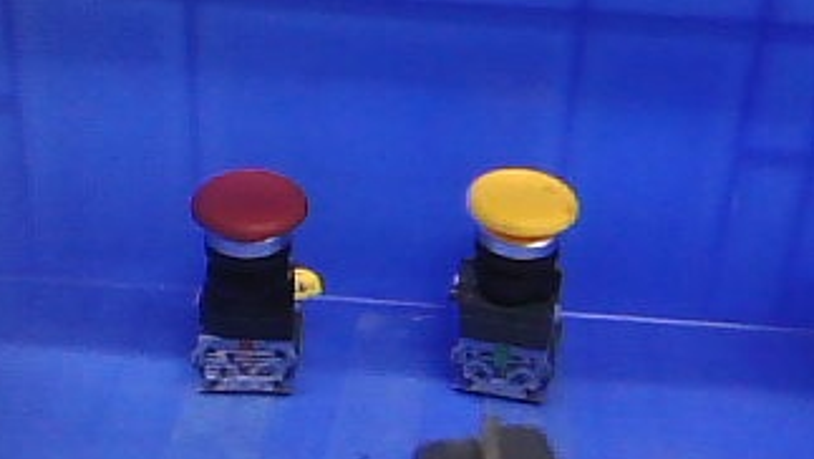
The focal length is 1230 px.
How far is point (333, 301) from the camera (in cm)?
46.4
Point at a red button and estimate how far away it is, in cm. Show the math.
Pixel: (245, 205)
Endpoints: (192, 205), (306, 205)
Span in the image = 306 - 192 = 114 px
True span ≈ 3.5 cm
Depth = focal length × true span / span in the image = 1230 × 3.5 / 114 = 37.8 cm
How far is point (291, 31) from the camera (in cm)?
41.7
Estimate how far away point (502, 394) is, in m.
0.419
